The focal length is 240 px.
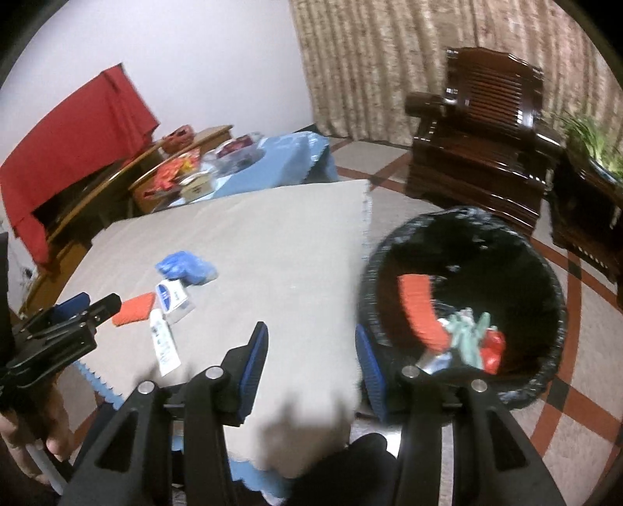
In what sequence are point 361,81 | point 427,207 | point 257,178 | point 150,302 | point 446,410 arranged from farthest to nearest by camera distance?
1. point 361,81
2. point 427,207
3. point 257,178
4. point 150,302
5. point 446,410

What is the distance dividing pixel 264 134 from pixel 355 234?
6.993 feet

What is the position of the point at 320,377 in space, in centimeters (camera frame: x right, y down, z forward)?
(1.1, 14.3, 28.2)

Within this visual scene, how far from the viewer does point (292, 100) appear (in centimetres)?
211.1

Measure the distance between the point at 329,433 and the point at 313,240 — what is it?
338mm

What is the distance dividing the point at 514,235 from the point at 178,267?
24.94 inches

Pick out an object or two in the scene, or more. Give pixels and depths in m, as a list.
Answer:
- black-lined bin (467, 296): 0.389 m

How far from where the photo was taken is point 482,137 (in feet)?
3.65

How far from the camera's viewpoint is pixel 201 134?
1.51m

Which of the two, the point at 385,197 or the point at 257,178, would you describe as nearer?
the point at 257,178

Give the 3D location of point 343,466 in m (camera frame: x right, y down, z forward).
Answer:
(0.035, 0.224, 0.195)

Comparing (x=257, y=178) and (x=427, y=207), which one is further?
(x=427, y=207)

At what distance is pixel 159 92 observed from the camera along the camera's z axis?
1.18 metres

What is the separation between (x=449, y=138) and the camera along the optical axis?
1100mm

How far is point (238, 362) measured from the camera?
0.09m

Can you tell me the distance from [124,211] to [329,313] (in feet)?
5.73

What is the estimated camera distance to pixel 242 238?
1.709ft

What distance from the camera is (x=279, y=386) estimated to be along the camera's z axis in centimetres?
28.2
